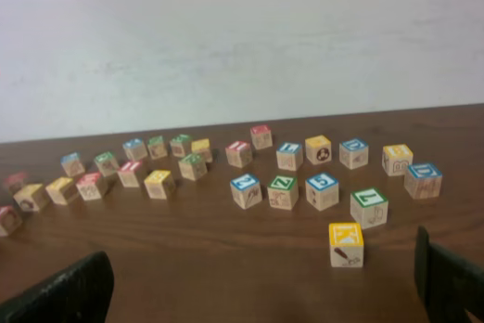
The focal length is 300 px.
| the lone yellow cube at (346,243) width (real) | 3 centimeters |
| grip width for the green-topped cube at (369,206) | 4 centimeters |
